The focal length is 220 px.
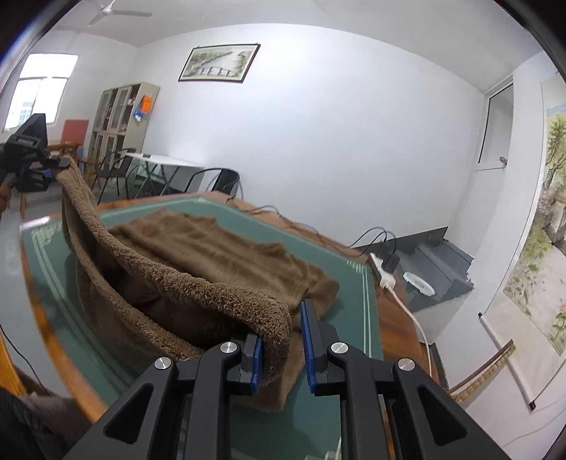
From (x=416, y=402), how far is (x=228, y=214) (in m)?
0.794

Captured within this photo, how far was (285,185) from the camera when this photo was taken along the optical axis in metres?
2.248

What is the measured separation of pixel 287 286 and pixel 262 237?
319 millimetres

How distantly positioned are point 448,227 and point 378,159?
105.9cm

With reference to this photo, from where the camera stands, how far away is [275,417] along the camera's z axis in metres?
0.193

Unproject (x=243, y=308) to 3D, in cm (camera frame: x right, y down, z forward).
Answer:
(-1.9, 2.6, 9.2)

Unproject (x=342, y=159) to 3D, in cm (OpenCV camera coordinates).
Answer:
(56.5, -90.4, 201.9)

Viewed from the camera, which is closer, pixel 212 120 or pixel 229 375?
pixel 229 375

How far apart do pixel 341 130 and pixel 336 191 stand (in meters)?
0.649

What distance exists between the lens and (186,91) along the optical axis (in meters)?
2.207

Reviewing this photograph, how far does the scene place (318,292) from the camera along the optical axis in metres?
0.423

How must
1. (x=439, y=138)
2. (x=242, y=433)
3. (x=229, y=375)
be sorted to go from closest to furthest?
(x=229, y=375)
(x=242, y=433)
(x=439, y=138)

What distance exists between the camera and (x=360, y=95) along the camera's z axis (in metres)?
1.760

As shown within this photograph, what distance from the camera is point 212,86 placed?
2118 millimetres

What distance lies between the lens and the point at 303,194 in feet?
7.284

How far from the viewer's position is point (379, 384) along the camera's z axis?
6.0cm

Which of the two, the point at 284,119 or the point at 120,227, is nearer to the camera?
the point at 120,227
